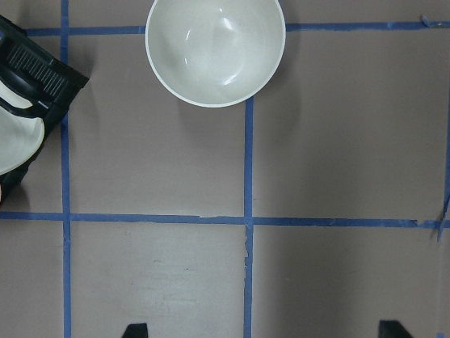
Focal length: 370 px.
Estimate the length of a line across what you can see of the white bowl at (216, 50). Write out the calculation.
True size ≈ 14.4 cm
Opposite edges: (147, 53), (282, 53)
Size in pixels = 282 - 147 = 135 px
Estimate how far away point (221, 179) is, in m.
0.473
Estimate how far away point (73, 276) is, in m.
0.496
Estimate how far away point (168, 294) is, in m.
0.487
